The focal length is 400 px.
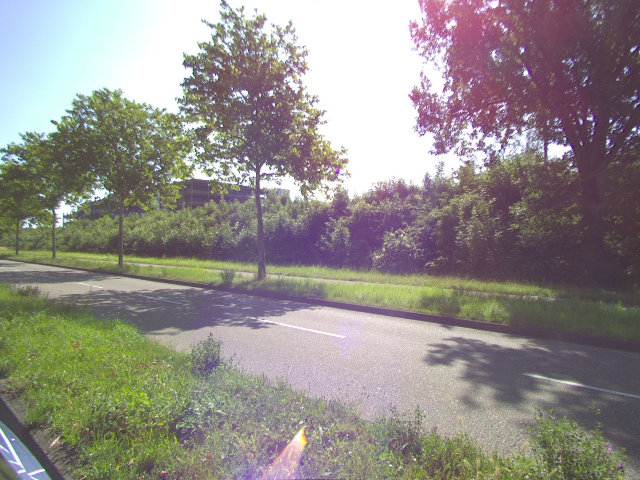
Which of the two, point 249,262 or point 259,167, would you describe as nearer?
point 259,167

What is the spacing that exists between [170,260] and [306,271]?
1951 cm

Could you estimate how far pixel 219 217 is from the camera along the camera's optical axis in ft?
151

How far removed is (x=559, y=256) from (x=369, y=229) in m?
13.3

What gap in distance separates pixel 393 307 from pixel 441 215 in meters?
16.0

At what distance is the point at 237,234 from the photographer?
37.1 meters

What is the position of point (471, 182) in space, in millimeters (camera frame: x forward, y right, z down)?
(28289, 10742, -3995)

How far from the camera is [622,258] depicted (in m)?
18.5

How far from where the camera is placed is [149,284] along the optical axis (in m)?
17.7

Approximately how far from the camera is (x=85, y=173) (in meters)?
24.3

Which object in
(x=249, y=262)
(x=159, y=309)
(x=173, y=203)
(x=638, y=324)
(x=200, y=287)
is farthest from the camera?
(x=249, y=262)

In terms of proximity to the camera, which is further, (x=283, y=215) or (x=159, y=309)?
(x=283, y=215)

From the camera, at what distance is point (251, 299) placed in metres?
12.7

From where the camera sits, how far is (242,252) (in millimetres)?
34464

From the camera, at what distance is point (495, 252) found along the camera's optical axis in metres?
20.9

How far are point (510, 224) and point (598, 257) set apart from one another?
4753 millimetres

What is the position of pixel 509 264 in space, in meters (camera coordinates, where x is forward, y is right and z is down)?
(20.17, 9.58, 1.18)

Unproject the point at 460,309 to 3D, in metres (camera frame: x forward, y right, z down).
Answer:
(9.61, 3.38, 1.63)

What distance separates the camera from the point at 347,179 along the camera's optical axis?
730 inches

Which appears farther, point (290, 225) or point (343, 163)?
point (290, 225)

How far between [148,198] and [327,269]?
13.1 metres

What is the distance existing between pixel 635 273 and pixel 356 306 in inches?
523

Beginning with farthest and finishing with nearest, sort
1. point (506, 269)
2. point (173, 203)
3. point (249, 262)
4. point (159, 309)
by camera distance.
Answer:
point (249, 262) > point (173, 203) > point (506, 269) > point (159, 309)
